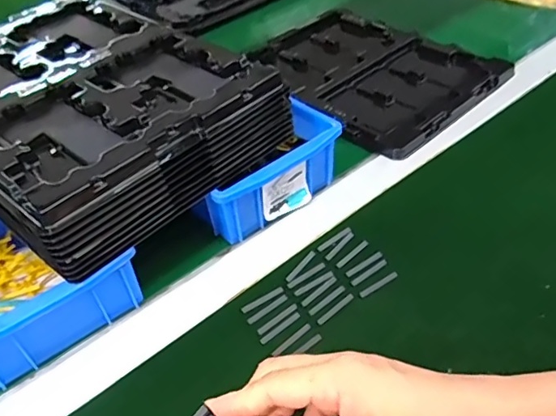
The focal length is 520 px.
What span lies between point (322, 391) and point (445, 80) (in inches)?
18.09

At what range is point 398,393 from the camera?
23.6 centimetres

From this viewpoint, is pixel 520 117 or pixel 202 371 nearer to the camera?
pixel 202 371

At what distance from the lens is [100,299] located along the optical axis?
0.366 metres

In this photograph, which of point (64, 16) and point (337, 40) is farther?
point (337, 40)

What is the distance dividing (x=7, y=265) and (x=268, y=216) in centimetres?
21.4

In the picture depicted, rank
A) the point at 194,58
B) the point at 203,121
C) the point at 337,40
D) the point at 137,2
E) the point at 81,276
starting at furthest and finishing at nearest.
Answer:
the point at 137,2
the point at 337,40
the point at 194,58
the point at 203,121
the point at 81,276

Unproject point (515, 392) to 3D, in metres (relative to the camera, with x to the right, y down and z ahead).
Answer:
(0.116, 0.091, 0.247)

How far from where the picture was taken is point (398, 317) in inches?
14.52

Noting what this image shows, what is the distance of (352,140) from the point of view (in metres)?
0.533

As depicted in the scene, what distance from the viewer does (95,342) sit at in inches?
14.85

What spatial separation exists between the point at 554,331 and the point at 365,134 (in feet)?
0.827

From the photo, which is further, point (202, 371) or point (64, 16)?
point (64, 16)

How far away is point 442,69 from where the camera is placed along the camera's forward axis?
621mm

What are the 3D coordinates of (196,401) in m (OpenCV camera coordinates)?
(-0.054, 0.128, 0.334)

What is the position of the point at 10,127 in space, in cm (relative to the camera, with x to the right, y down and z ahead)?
(-19.3, -5.7, 38.3)

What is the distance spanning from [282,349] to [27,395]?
178 mm

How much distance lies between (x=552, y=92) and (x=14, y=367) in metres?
0.533

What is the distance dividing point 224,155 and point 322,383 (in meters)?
0.208

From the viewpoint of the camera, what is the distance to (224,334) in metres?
0.370

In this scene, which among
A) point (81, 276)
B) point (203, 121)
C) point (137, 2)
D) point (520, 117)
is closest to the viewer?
point (81, 276)

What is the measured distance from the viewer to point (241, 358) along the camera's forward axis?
0.354m

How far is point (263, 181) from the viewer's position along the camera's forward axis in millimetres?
410
